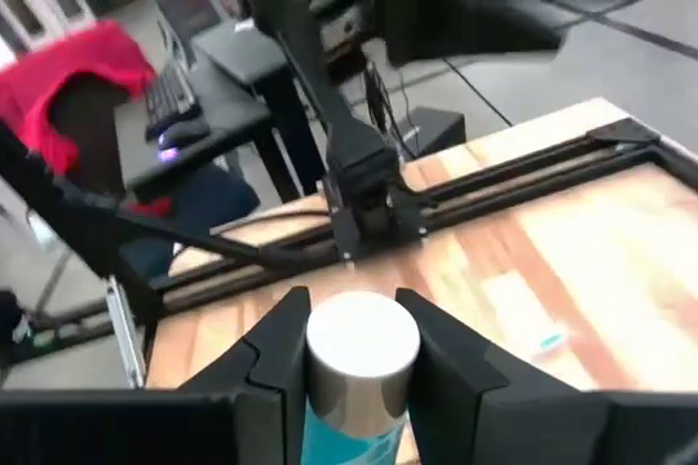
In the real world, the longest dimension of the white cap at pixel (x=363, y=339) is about 2.9 centimetres.
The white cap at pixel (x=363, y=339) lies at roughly 8.2 centimetres from the camera.
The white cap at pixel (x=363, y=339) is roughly 1.9 centimetres across.
